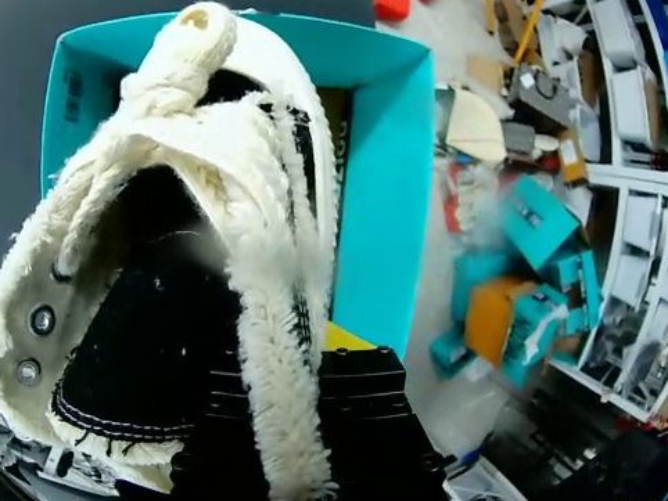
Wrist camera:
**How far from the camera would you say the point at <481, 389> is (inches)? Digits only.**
73

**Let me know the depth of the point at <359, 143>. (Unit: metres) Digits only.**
0.29

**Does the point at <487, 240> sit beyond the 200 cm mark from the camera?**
no

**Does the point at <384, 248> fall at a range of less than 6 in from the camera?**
no

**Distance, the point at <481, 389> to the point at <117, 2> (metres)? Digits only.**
2.57

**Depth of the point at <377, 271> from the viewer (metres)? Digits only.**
0.27

